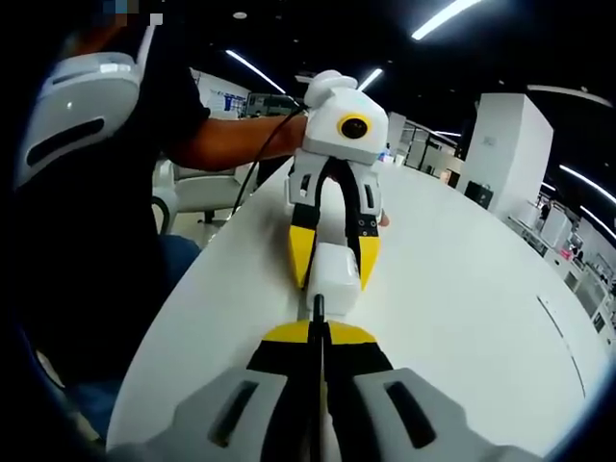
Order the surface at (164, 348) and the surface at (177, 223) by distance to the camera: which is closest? The surface at (164, 348).
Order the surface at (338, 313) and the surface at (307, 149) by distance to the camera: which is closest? The surface at (338, 313).
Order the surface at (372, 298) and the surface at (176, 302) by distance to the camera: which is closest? The surface at (176, 302).
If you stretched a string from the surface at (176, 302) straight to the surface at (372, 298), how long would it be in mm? About 171 mm.
